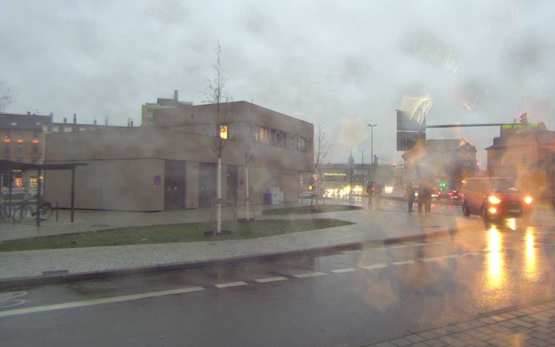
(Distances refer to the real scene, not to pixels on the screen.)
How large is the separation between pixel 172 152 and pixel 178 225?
8.06m

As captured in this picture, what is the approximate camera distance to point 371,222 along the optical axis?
16.0m

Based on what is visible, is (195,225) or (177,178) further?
(177,178)

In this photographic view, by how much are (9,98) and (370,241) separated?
10.2 meters

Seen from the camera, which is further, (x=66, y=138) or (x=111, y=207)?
(x=66, y=138)

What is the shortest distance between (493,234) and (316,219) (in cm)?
805

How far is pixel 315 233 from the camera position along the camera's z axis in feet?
39.9

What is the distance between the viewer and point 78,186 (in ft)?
85.6

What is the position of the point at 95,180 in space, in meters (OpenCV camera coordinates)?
(-10.60, 0.39, 25.38)

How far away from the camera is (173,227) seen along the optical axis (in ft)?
54.8

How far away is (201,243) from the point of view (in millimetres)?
10321

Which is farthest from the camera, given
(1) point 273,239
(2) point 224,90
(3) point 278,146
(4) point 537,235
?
(3) point 278,146

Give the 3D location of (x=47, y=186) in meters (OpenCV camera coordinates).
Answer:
(-14.45, 0.78, 27.51)

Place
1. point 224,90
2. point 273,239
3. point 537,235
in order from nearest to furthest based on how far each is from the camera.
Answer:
point 273,239 < point 224,90 < point 537,235

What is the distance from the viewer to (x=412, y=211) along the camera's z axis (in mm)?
21749

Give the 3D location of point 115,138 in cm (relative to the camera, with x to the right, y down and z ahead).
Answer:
(-917, -194, 2466)

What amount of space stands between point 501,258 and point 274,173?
2092 cm

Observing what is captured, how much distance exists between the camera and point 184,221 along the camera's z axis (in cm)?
1920

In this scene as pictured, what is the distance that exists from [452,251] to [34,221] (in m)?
16.6

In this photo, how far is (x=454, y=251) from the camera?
865 centimetres

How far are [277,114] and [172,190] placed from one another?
48.0 feet

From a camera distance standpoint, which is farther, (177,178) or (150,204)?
(177,178)

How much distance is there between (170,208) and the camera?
24221 millimetres
